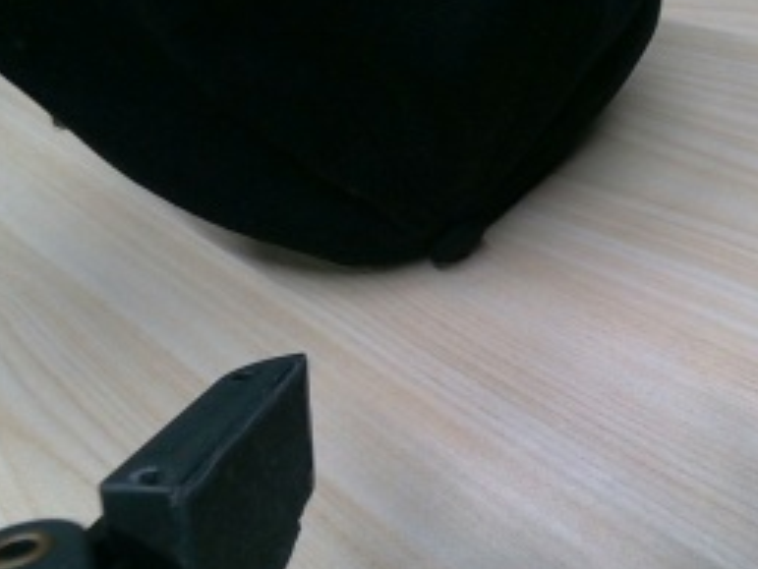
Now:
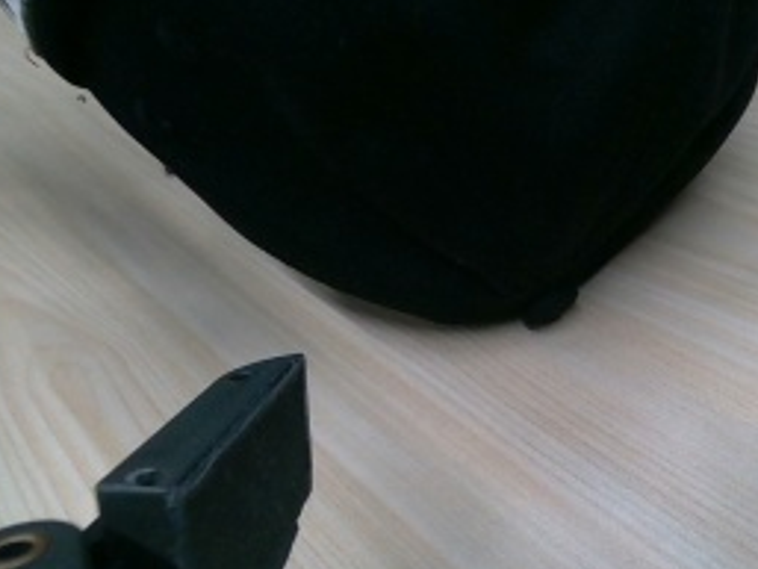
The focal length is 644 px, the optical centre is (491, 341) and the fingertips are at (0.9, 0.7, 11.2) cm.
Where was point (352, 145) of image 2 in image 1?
[228, 67]
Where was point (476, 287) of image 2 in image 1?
[374, 222]
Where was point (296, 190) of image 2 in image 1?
[175, 120]
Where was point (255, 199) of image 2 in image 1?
[131, 132]
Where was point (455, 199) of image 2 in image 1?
[345, 126]
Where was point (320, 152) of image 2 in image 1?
[194, 75]
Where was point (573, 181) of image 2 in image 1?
[468, 108]
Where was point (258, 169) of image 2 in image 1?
[130, 98]
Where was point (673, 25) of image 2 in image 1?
out of view
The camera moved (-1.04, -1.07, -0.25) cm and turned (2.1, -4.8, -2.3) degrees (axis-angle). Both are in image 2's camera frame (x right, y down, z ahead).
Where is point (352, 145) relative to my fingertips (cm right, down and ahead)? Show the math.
In image 1: (228, 67)
Lens distortion: small
With the camera's turn undone = (228, 67) rotated by (-2.1, 4.8, 2.3) degrees = (302, 93)
Parallax in y = 93 - 145 = -52 px
Pixels from centre = 93 - 341 = -248 px
Depth = (focal length * move down - pixels from centre * move ahead) / parallax = (644 * (-1.07) - (-248) * (-0.25)) / (-52) = (-689.08 - 62) / (-52) = -751.08 / (-52) = 14.4 cm
Right of the camera = (x - centre x) * depth / focal length = (352 - 491) * 14.4 / 644 = -3.1 cm
Down from the camera = (y - centre y) * depth / focal length = (145 - 341) * 14.4 / 644 = -4.4 cm
From the fingertips = (right, down, depth) - fingertips = (-3.1, -4.4, 14.4) - (0.9, 0.7, 11.2) = (-4.0, -5.1, 3.2) cm
Between the fingers? no
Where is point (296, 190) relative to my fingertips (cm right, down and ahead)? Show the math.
In image 1: (175, 120)
Lens distortion: small
With the camera's turn undone = (175, 120) rotated by (-2.1, 4.8, 2.3) degrees = (251, 143)
Parallax in y = 143 - 190 = -47 px
Pixels from centre = 143 - 341 = -198 px
Depth = (focal length * move down - pixels from centre * move ahead) / parallax = (644 * (-1.07) - (-198) * (-0.25)) / (-47) = (-689.08 - 49.5) / (-47) = -738.58 / (-47) = 15.7 cm
Right of the camera = (x - centre x) * depth / focal length = (296 - 491) * 15.7 / 644 = -4.8 cm
Down from the camera = (y - centre y) * depth / focal length = (190 - 341) * 15.7 / 644 = -3.7 cm
From the fingertips = (right, down, depth) - fingertips = (-4.8, -3.7, 15.7) - (0.9, 0.7, 11.2) = (-5.7, -4.4, 4.5) cm
Between the fingers? no
